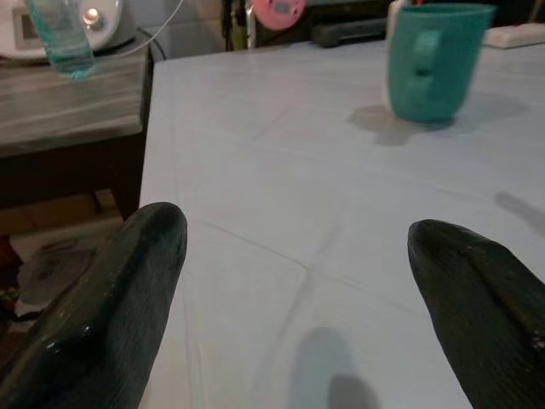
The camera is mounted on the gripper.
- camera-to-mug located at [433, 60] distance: 0.277 meters
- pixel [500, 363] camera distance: 0.062 meters
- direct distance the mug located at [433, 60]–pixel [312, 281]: 0.213 meters
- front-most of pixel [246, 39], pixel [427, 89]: Pixel [427, 89]
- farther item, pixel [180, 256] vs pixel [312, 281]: Pixel [312, 281]
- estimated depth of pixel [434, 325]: 0.086 meters
